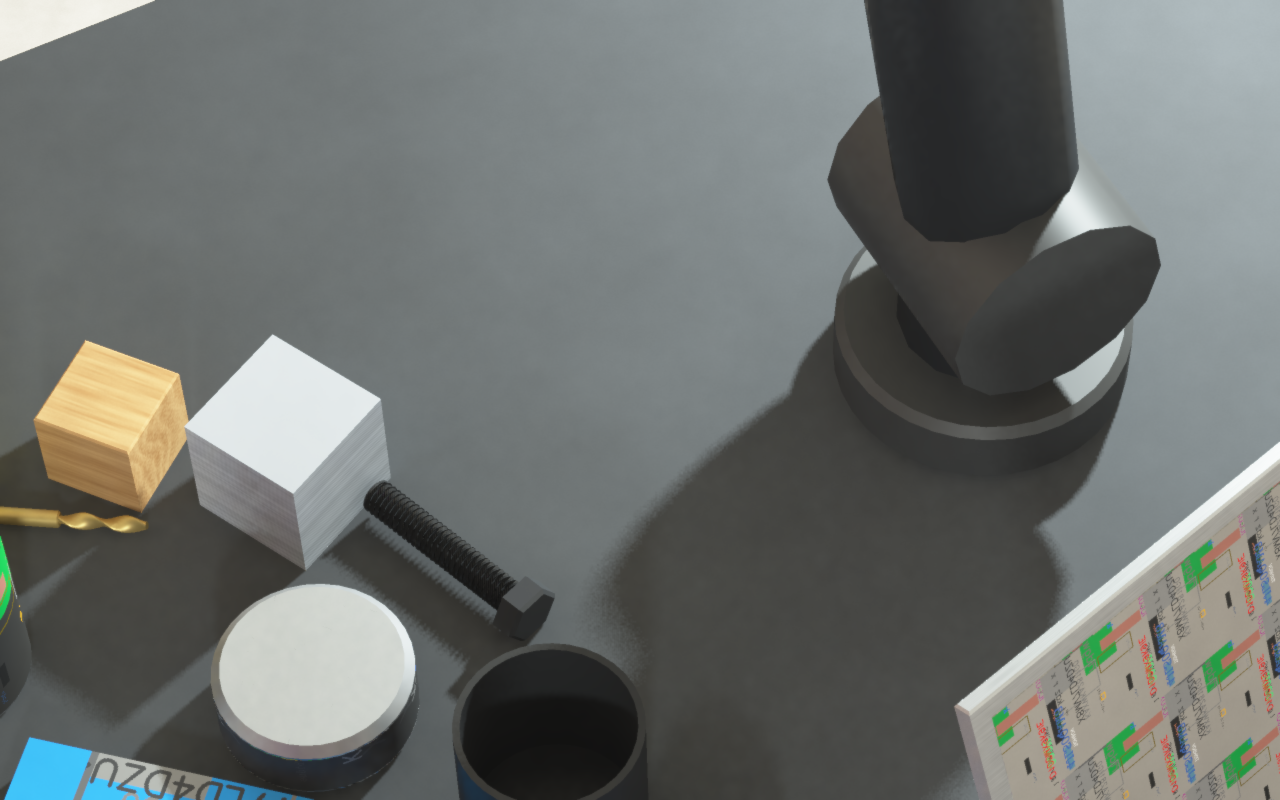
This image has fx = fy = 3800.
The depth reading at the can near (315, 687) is 1.57 metres.
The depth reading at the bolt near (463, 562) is 1.62 metres.
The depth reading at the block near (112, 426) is 1.63 metres.
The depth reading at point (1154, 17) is 1.82 metres.
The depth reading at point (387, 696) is 1.56 metres.
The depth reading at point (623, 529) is 1.65 metres.
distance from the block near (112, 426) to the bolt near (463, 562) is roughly 0.16 metres
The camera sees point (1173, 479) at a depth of 1.66 metres.
